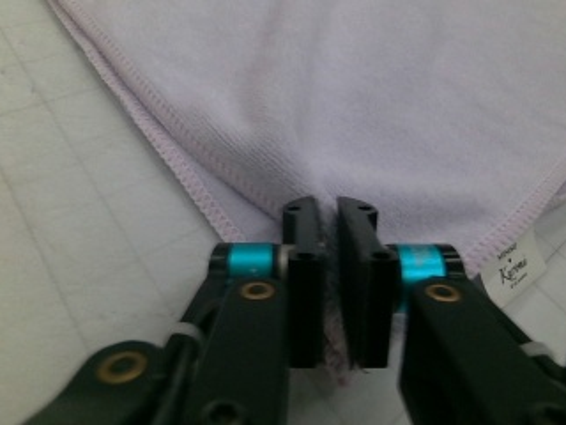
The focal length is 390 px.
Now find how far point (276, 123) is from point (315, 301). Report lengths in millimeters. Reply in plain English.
Between point (315, 301) and point (276, 123), the distance is 66 mm.
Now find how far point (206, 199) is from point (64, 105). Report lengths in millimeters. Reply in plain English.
Between point (64, 105) and point (206, 199), the distance is 72 mm.
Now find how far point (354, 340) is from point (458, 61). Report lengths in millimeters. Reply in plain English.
Between point (458, 61) and point (354, 340), the distance is 175 mm.
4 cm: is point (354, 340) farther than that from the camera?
Yes.
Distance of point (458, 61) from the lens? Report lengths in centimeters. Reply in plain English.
From where the picture was taken, point (458, 61) is about 19.8 cm away.
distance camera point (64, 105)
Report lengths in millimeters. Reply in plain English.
From the lens, point (64, 105) is about 135 mm away.
